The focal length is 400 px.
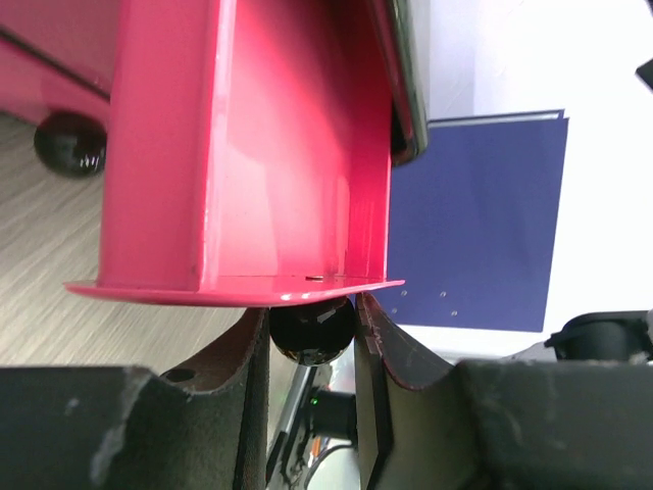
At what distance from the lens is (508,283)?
52.4cm

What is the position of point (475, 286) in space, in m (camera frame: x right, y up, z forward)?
(0.200, -0.053, 0.538)

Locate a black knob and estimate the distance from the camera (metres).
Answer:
(310,329), 0.124 metres

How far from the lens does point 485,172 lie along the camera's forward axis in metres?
0.461

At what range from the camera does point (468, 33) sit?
504 millimetres

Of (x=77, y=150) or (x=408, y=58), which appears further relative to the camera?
(x=77, y=150)

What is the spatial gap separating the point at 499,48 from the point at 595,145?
182mm

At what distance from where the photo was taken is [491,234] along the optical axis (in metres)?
0.495

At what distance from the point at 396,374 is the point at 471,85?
558 mm

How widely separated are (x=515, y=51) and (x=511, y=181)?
180 mm

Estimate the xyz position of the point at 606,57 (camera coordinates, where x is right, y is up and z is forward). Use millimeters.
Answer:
(341, 231, 484)

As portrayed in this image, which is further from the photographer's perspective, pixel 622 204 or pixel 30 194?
pixel 622 204

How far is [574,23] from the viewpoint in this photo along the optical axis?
0.473m

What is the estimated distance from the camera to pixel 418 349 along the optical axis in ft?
0.293

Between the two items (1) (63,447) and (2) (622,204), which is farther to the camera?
(2) (622,204)

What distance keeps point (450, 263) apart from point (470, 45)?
0.283 meters

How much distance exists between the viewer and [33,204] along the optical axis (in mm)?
194

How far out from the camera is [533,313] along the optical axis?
536mm

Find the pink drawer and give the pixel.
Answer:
(255,153)
